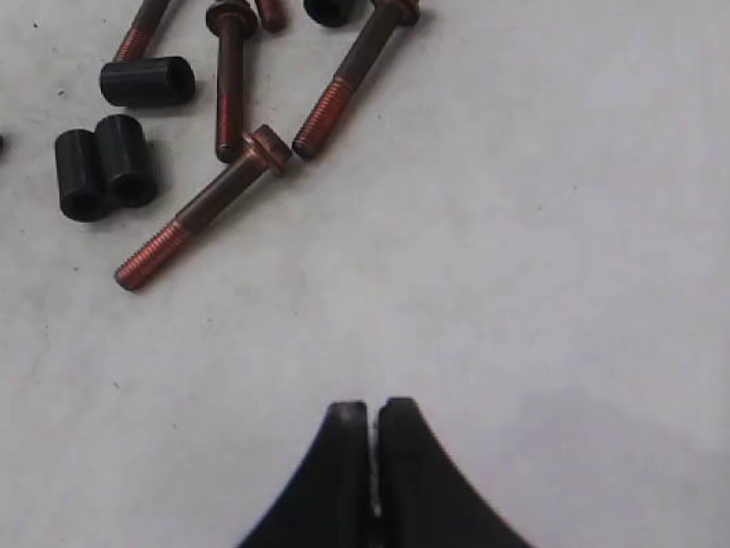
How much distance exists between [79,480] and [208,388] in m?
0.047

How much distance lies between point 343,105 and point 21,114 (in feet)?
0.520

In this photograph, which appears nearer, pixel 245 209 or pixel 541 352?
pixel 541 352

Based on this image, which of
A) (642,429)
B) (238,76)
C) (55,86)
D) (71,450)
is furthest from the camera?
(55,86)

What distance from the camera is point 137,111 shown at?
0.281 meters

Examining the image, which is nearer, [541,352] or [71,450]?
[541,352]

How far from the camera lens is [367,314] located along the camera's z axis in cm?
20.3

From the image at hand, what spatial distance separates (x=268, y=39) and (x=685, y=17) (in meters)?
0.154

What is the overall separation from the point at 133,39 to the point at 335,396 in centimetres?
19.0

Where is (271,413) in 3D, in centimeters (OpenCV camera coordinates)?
(-2.7, 4.0, 19.8)

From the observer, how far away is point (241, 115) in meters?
0.257

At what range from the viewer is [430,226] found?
210mm

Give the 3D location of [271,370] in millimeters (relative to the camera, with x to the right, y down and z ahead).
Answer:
(-28, 29, 204)

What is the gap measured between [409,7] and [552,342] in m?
0.135

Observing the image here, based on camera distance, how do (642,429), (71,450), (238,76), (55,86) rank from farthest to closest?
(55,86)
(238,76)
(71,450)
(642,429)

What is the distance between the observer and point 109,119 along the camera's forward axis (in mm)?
256

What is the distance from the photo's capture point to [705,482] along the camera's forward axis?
0.154 m

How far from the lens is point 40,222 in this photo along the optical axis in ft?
0.877

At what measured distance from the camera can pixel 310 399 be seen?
0.642ft

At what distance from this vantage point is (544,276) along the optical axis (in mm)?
190

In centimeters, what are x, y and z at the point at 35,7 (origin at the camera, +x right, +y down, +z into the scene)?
(-16.6, -13.4, 34.4)

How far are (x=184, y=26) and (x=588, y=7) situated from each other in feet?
0.556

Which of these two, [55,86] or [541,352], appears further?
[55,86]
